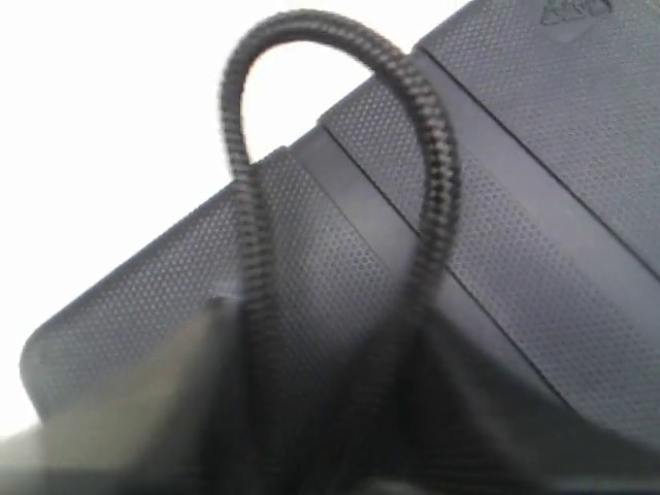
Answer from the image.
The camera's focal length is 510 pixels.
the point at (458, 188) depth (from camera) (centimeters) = 13.4
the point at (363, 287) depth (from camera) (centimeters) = 13.1
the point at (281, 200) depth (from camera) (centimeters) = 14.0
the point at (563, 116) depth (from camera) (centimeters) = 13.6
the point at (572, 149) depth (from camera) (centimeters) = 13.3
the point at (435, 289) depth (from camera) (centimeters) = 12.9
